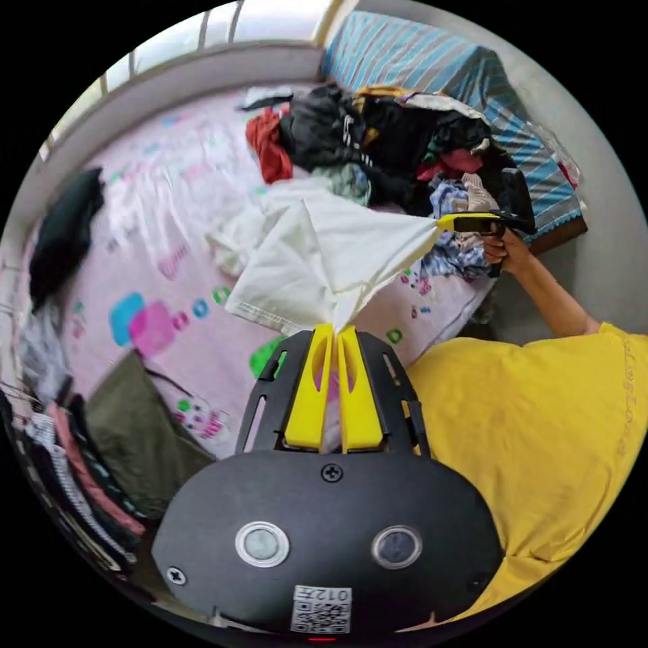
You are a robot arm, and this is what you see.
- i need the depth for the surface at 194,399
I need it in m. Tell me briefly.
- It's roughly 0.424 m from the lens.
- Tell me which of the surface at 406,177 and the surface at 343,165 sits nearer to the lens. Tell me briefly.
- It's the surface at 343,165.
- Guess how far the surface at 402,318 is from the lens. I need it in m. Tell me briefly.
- Looks like 0.622 m.
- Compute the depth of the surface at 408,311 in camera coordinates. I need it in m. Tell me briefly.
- Somewhere near 0.633 m.
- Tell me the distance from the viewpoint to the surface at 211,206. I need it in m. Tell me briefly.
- 0.516 m or so.
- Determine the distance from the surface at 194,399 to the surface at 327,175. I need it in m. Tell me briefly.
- Roughly 0.921 m.
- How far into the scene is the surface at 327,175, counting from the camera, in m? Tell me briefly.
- About 0.628 m from the camera.
